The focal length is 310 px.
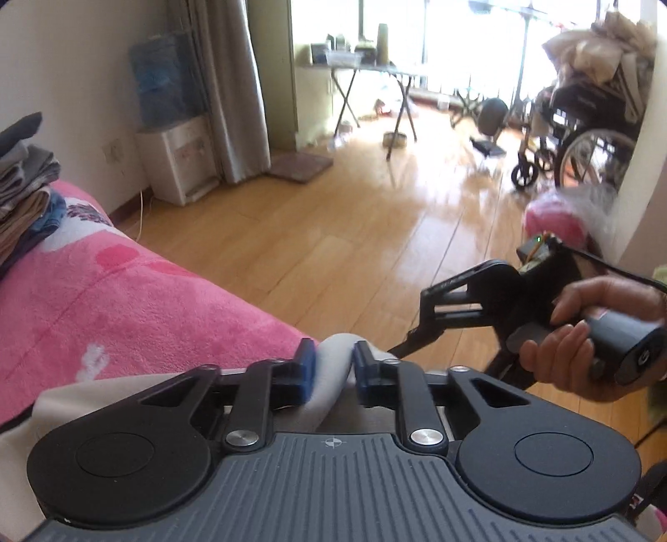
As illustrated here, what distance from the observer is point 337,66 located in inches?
46.12

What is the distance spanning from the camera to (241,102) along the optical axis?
108.0cm

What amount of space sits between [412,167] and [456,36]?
147.6cm

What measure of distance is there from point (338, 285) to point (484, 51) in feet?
7.444

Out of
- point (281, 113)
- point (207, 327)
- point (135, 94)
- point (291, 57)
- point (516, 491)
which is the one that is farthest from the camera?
point (281, 113)

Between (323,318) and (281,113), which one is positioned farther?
(281,113)

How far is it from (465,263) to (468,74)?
76.73 inches

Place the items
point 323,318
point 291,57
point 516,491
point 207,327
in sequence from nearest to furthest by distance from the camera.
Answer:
1. point 516,491
2. point 207,327
3. point 323,318
4. point 291,57

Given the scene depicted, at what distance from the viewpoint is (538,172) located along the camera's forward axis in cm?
123.1

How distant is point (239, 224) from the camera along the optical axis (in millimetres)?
1118

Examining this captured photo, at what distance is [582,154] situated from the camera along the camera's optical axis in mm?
1025

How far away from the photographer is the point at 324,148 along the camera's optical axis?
1.557m

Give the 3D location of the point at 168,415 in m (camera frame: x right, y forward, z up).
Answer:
(-0.041, 0.064, -0.035)

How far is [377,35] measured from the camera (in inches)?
44.43

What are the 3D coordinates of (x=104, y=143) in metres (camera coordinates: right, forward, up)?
(-0.943, 0.947, 0.537)

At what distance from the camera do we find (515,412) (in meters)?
0.064

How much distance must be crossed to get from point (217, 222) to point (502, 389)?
3.897 ft

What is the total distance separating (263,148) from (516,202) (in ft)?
3.802

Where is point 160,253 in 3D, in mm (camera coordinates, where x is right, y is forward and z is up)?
(-629, 1014, 75)

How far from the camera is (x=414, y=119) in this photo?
6.372 ft

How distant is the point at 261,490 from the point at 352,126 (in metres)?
1.938

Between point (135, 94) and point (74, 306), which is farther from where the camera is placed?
point (135, 94)

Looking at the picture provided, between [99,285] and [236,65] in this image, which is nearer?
[99,285]
